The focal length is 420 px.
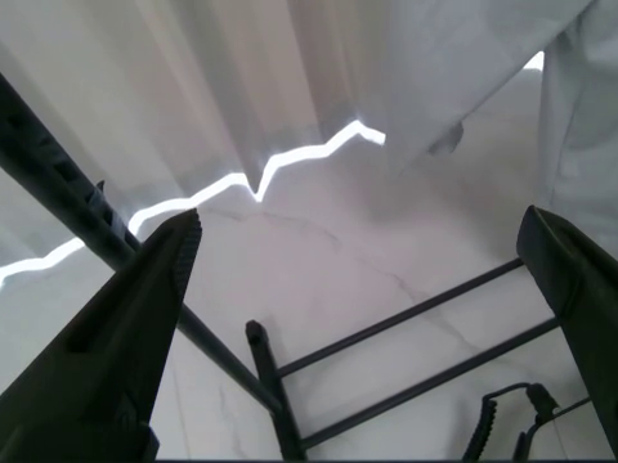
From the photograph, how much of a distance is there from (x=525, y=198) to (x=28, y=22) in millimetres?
1100

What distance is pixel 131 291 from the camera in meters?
0.135

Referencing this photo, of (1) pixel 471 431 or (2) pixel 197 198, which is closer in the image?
(1) pixel 471 431

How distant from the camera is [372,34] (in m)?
0.994

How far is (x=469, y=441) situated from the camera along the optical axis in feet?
2.251

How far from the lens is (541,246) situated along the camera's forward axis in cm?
15.7

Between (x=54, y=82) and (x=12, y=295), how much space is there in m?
0.586

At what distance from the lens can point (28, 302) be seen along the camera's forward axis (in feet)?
3.581

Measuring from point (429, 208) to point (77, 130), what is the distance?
845 millimetres

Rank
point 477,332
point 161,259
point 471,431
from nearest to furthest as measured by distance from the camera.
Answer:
point 161,259
point 471,431
point 477,332

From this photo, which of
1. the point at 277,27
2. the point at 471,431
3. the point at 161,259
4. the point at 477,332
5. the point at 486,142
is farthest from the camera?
the point at 486,142

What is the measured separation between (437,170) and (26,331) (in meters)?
1.102

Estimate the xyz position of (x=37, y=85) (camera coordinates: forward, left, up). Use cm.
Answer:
(88.4, 56.4, 30.5)

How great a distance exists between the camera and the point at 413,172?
1085mm

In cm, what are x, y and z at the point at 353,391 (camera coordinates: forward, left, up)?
(78.2, -8.4, -30.2)

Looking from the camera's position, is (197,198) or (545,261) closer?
(545,261)

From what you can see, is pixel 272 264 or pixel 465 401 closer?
pixel 465 401

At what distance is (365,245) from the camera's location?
3.216 ft

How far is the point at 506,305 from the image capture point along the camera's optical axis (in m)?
0.814

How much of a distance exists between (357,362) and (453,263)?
302 mm

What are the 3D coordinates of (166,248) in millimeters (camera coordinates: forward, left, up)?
(157, 52, -6)

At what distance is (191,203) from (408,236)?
60.3 cm

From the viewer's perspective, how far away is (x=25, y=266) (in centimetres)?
114.7
